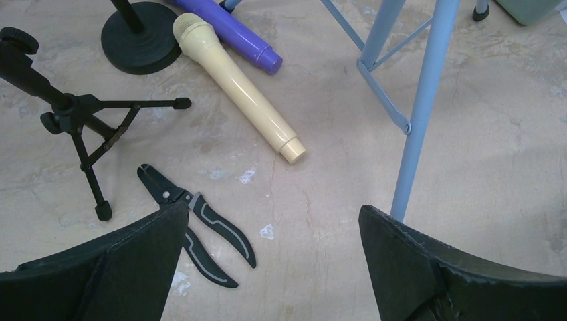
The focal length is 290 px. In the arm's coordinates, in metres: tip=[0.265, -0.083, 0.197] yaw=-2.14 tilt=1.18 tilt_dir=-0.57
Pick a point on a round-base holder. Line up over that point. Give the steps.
Round-base holder: at (140, 45)
Going straight down, the gripper lands at: (280, 238)
Offset right in the picture ≈ -0.187 m
Offset up in the picture ≈ 0.242 m
Picture right, in the arm's axes = (cos(yaw), sin(yaw)) = (cos(-2.14), sin(-2.14)) = (-0.539, -0.842)
Picture up, in the arm's axes = (-sin(yaw), cos(yaw)) = (0.842, -0.539)
Move = offset right × picture right + offset up × picture up = -0.187 × (-0.539, -0.842) + 0.242 × (0.842, -0.539) = (0.305, 0.027) m
New position = tip + move = (0.265, -0.083) + (0.305, 0.027) = (0.570, -0.056) m
Length of the move = √(0.305² + 0.027²) = 0.306 m
Lined up already (within 0.02 m)? 0.306 ≥ 0.02, so no
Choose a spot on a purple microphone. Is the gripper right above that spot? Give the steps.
Purple microphone: at (228, 33)
Going straight down, the gripper lands at: (280, 238)
Offset right in the picture ≈ -0.070 m
Offset up in the picture ≈ 0.253 m
Picture right, in the arm's axes = (cos(yaw), sin(yaw)) = (cos(-2.14), sin(-2.14)) = (-0.539, -0.842)
Picture up, in the arm's axes = (-sin(yaw), cos(yaw)) = (0.842, -0.539)
Move = offset right × picture right + offset up × picture up = -0.070 × (-0.539, -0.842) + 0.253 × (0.842, -0.539) = (0.251, -0.077) m
New position = tip + move = (0.265, -0.083) + (0.251, -0.077) = (0.516, -0.160) m
Length of the move = √(0.251² + (-0.077)²) = 0.263 m
Lined up (within 0.02 m)? 0.263 ≥ 0.02, so no
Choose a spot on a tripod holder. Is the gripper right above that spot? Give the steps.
Tripod holder: at (73, 114)
Going straight down, the gripper lands at: (280, 238)
Offset right in the picture ≈ -0.192 m
Offset up in the picture ≈ 0.104 m
Picture right, in the arm's axes = (cos(yaw), sin(yaw)) = (cos(-2.14), sin(-2.14)) = (-0.539, -0.842)
Picture up, in the arm's axes = (-sin(yaw), cos(yaw)) = (0.842, -0.539)
Move = offset right × picture right + offset up × picture up = -0.192 × (-0.539, -0.842) + 0.104 × (0.842, -0.539) = (0.191, 0.106) m
New position = tip + move = (0.265, -0.083) + (0.191, 0.106) = (0.456, 0.023) m
Length of the move = √(0.191² + 0.106²) = 0.218 m
Lined up (within 0.02 m)? 0.218 ≥ 0.02, so no
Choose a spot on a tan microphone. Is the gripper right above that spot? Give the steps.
Tan microphone: at (235, 81)
Going straight down, the gripper lands at: (280, 238)
Offset right in the picture ≈ -0.056 m
Offset up in the picture ≈ 0.178 m
Picture right, in the arm's axes = (cos(yaw), sin(yaw)) = (cos(-2.14), sin(-2.14)) = (-0.539, -0.842)
Picture up, in the arm's axes = (-sin(yaw), cos(yaw)) = (0.842, -0.539)
Move = offset right × picture right + offset up × picture up = -0.056 × (-0.539, -0.842) + 0.178 × (0.842, -0.539) = (0.180, -0.049) m
New position = tip + move = (0.265, -0.083) + (0.180, -0.049) = (0.445, -0.132) m
Length of the move = √(0.180² + (-0.049)²) = 0.187 m
Lined up (within 0.02 m)? 0.187 ≥ 0.02, so no
